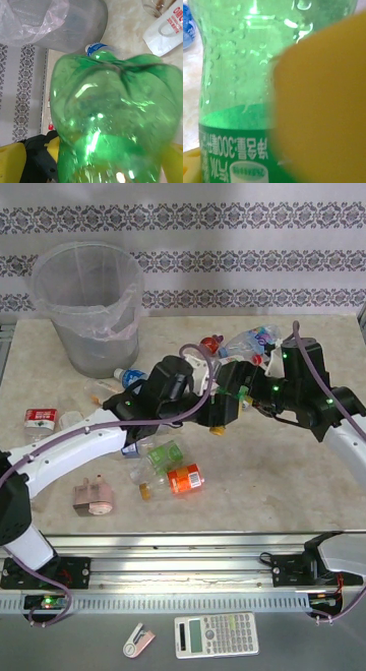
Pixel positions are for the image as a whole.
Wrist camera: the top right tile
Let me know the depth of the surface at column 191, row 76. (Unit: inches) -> 13.0 inches.
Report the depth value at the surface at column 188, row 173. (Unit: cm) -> 7.0 centimeters.
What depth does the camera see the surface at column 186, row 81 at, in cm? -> 32.4 centimeters.
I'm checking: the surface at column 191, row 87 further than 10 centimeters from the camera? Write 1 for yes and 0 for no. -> 1
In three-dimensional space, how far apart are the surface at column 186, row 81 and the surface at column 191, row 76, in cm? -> 1.1 centimeters.
